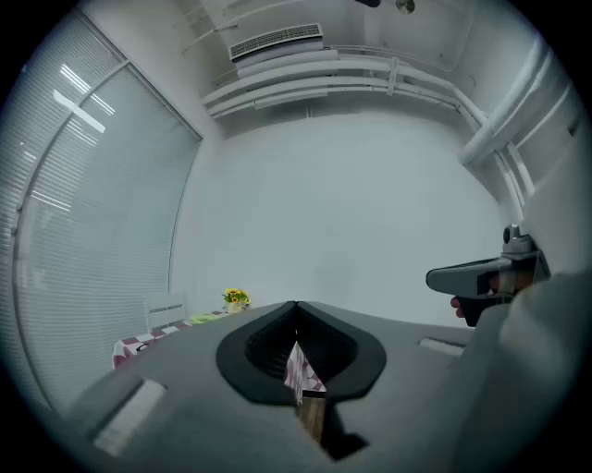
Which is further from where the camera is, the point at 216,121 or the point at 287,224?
the point at 216,121

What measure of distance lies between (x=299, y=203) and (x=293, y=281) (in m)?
0.572

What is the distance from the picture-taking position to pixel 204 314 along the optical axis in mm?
618

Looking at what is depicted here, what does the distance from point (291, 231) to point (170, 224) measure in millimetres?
985

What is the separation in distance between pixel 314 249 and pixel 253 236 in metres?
0.481

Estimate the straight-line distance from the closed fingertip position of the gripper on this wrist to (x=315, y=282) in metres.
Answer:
0.836

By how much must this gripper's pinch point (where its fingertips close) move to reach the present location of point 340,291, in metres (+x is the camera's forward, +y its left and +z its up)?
(0.739, -0.289, -0.312)

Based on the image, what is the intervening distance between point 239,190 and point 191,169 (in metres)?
0.530

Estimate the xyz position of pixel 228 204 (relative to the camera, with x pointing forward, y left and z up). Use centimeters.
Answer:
(118.9, 61.6, 28.5)

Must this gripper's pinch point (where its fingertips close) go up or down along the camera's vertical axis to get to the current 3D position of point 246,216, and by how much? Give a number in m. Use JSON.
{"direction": "up", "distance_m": 0.212}

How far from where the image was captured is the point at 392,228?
86.5cm

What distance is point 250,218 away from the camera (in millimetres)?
1103

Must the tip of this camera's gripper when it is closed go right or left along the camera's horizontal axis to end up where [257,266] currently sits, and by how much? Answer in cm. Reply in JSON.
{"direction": "left", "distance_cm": 28.6}

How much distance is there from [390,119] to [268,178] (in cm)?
148.6

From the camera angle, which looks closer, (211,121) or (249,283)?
(249,283)

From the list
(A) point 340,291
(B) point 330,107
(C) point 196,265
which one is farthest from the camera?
(B) point 330,107

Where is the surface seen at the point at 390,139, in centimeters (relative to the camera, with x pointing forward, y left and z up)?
(101.6, -90.6, 91.2)

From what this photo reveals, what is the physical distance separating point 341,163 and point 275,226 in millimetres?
755

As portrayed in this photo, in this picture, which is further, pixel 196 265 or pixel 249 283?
pixel 196 265

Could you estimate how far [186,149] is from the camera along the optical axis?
3.242ft

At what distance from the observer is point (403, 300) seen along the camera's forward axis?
748 millimetres

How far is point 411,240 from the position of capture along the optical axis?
81.9 cm

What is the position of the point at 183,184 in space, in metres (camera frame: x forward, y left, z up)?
(1.009, 0.998, 0.460)

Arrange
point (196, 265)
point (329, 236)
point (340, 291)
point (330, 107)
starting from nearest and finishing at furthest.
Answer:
1. point (340, 291)
2. point (329, 236)
3. point (196, 265)
4. point (330, 107)

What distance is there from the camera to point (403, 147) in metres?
0.975

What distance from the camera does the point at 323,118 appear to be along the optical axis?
122.7 cm

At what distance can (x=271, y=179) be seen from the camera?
1.154 m
